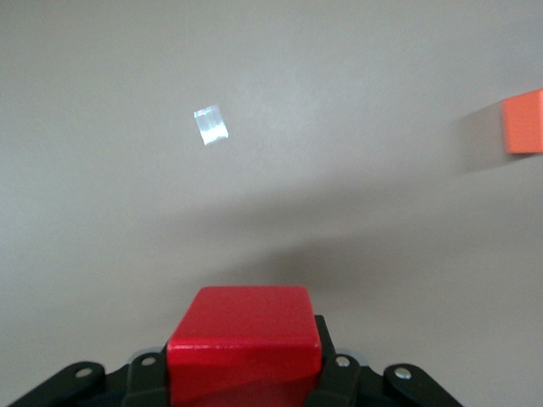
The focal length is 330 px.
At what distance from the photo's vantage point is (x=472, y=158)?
298 millimetres

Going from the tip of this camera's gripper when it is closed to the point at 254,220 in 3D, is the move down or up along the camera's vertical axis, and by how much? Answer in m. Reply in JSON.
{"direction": "up", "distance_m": 0.050}

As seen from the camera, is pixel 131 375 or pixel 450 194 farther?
pixel 450 194

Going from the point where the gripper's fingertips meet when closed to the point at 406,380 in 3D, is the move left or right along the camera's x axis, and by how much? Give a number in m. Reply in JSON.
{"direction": "right", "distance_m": 0.052}

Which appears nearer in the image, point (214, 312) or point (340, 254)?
point (214, 312)

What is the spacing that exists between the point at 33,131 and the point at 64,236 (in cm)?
10.2

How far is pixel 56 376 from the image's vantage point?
105mm

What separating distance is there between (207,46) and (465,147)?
24.9 centimetres

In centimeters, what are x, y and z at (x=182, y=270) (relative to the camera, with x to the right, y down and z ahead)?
(-8.9, 6.2, 32.1)

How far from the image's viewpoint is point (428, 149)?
29.8 centimetres

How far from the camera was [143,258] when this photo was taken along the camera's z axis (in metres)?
0.320

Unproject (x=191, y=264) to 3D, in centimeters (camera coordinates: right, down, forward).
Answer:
(-8.0, 5.5, 32.0)

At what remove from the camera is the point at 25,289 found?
0.328 meters

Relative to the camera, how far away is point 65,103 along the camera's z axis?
0.299 metres

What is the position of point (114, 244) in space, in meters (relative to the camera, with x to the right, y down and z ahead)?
(-0.155, 0.036, 0.319)

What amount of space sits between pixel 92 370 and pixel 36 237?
0.904ft

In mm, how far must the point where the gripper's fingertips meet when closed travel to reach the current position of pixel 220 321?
52

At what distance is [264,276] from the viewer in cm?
32.0

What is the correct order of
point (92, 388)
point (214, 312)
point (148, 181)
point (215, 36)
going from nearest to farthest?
point (92, 388) → point (214, 312) → point (215, 36) → point (148, 181)

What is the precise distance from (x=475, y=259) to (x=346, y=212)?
5.23 inches

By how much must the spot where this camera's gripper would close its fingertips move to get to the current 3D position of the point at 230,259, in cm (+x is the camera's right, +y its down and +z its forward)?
(-3.2, -1.2, 15.4)

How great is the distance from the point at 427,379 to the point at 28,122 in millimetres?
366

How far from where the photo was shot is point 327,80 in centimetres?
29.1

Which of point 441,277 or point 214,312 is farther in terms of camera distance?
point 441,277

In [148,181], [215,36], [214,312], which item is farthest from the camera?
[148,181]

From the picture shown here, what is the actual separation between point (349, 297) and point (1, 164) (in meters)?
0.357

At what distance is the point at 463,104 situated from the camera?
291mm
